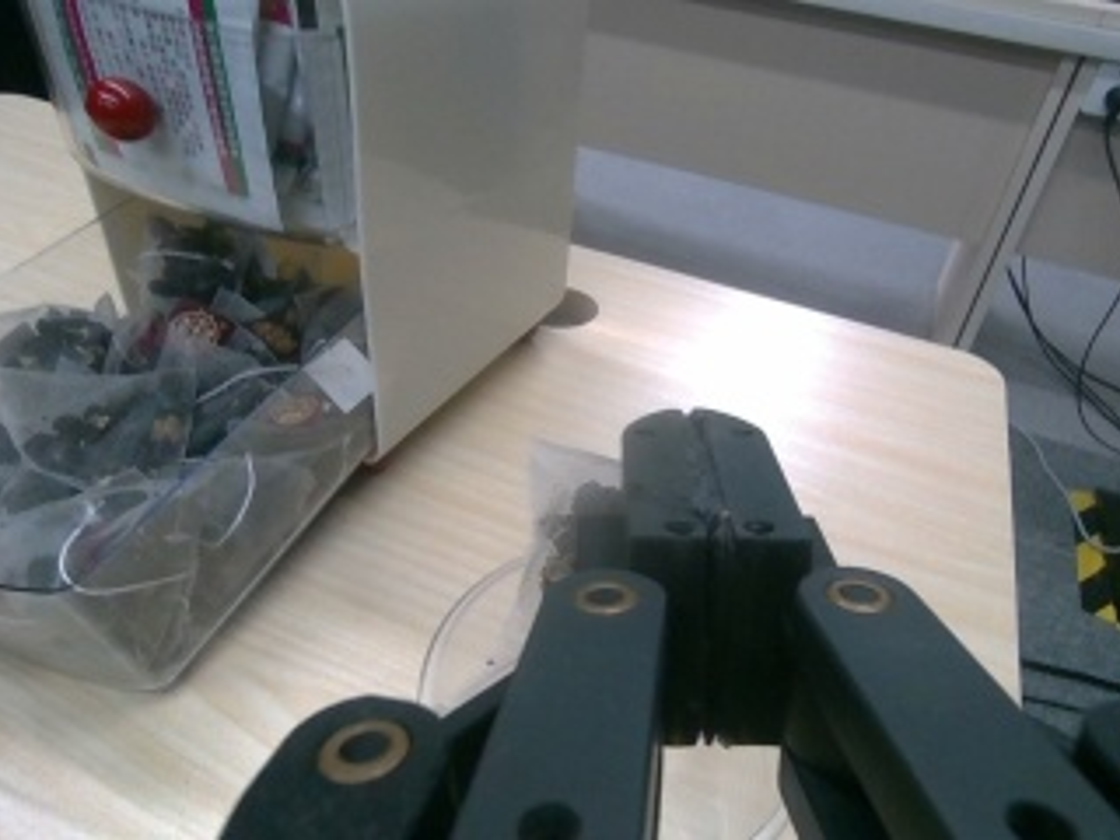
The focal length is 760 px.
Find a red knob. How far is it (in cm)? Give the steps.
Pixel: (117, 103)
Edge pixels: (100, 128), (140, 89)
Apparent size = sqrt((140 - 100)^2 + (128 - 89)^2) = 56 px
Physical size: about 1.6 cm
Distance = focal length * physical size / apparent size = 760 * 1.6 / 56 = 21.7 cm
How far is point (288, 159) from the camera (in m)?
0.223
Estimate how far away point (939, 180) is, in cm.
142.9
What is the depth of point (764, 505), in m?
0.089
